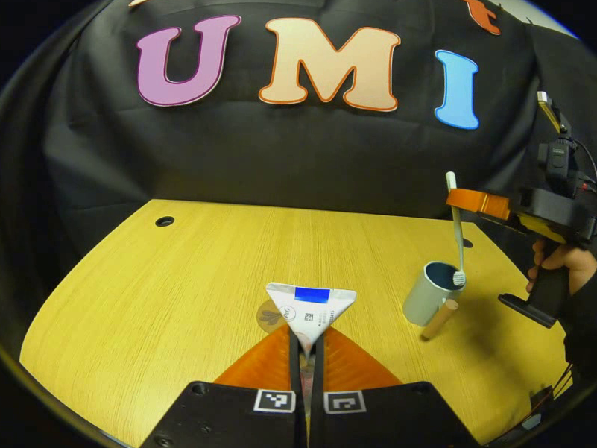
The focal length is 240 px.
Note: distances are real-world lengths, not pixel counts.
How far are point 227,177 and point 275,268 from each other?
1.093ft

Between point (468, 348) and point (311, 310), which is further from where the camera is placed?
point (468, 348)

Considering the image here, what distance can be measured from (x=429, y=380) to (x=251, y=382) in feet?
1.01

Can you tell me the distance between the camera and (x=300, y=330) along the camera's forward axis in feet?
0.39

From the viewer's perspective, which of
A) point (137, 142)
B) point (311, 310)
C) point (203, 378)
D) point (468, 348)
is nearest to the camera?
point (311, 310)

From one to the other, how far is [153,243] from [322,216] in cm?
45.4

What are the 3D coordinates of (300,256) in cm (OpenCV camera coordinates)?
(0.5, 7.7, 50.2)

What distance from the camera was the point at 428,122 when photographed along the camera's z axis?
1.717 feet

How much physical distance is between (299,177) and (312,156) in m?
0.07

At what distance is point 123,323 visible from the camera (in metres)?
0.28

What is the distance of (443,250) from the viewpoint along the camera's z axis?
1.780 ft

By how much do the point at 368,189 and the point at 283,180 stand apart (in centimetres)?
23.9

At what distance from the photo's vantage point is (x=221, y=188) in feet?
2.12

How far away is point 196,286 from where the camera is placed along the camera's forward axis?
392 mm

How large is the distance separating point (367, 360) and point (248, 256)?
0.42m

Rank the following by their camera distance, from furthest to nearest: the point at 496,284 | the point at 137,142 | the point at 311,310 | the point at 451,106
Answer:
the point at 137,142
the point at 451,106
the point at 496,284
the point at 311,310

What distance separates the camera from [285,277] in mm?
439

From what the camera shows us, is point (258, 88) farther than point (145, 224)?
No

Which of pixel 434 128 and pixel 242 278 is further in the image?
pixel 434 128

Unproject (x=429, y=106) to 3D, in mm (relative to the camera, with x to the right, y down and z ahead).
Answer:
(347, -363, 497)

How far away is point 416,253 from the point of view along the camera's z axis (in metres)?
0.53

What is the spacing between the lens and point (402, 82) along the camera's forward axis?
0.47 m

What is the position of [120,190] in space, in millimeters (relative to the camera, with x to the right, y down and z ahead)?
(-568, -123, 598)
